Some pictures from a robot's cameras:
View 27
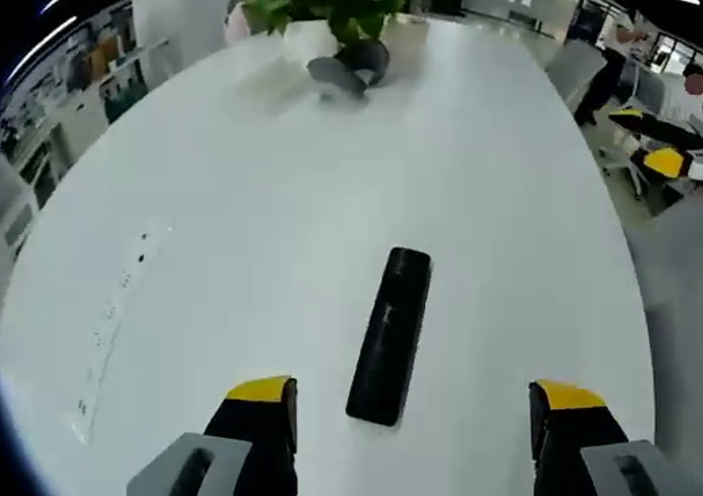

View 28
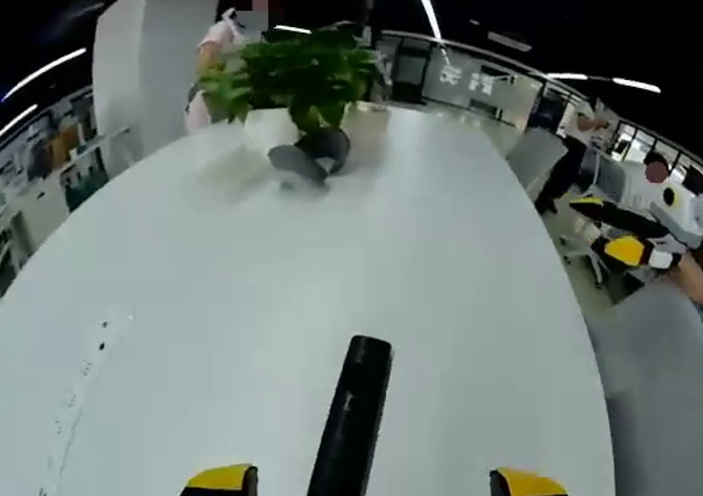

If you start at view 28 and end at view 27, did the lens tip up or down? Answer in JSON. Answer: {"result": "down"}
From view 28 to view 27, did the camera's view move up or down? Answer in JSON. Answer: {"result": "down"}
